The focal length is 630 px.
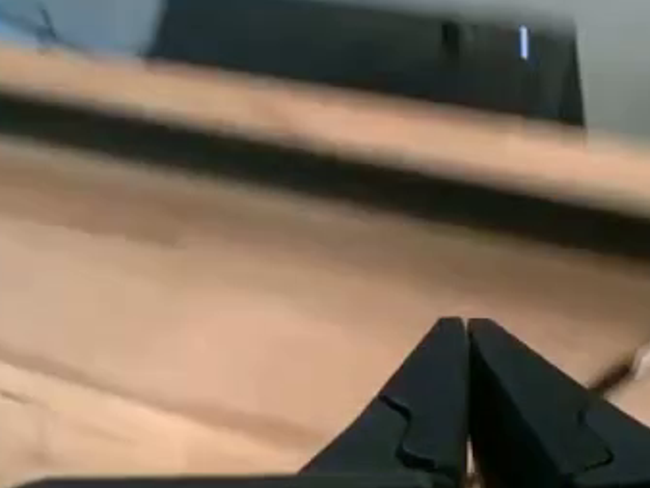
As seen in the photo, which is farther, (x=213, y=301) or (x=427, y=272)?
(x=213, y=301)

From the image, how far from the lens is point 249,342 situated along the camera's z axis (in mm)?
248

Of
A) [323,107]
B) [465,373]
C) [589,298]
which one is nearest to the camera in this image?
[465,373]

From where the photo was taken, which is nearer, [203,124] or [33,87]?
[203,124]

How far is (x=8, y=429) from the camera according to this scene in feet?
0.903

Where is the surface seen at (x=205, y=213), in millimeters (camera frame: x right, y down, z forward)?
(-47, -12, 259)

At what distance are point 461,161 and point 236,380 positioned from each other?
0.119 meters

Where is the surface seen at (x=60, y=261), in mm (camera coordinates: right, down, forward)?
(-108, 7, 277)

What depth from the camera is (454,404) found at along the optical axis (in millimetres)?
71

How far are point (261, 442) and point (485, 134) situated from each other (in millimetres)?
141

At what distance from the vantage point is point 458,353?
0.087 meters

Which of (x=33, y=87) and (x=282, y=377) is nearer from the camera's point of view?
(x=282, y=377)

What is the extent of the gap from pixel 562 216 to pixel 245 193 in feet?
0.400

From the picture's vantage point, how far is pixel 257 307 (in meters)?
0.248

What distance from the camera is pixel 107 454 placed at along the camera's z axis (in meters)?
0.261

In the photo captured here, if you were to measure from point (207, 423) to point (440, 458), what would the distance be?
20.3cm

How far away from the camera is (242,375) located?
247mm

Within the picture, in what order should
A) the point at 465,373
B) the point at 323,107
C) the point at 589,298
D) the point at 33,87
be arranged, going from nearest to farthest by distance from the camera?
the point at 465,373, the point at 589,298, the point at 323,107, the point at 33,87

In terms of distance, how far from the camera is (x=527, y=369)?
8.1cm

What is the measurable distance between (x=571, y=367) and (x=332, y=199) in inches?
4.23

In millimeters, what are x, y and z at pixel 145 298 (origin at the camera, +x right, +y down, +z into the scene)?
(-71, 22, 263)

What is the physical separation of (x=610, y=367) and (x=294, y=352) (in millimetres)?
115

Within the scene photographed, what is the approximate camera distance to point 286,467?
0.780ft
